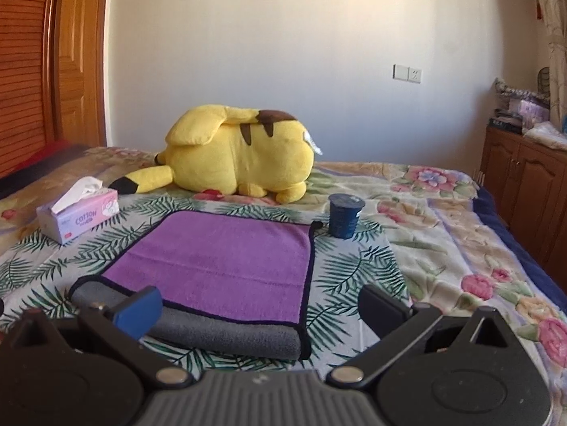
Q: Would shifting the yellow plush toy a little to the right in the picture bring it closer to the dark blue cup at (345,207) there?
A: yes
Q: Suppose the yellow plush toy leans over sideways onto the dark blue cup. Which side of the yellow plush toy should be propped, right or left, camera's view?
A: right
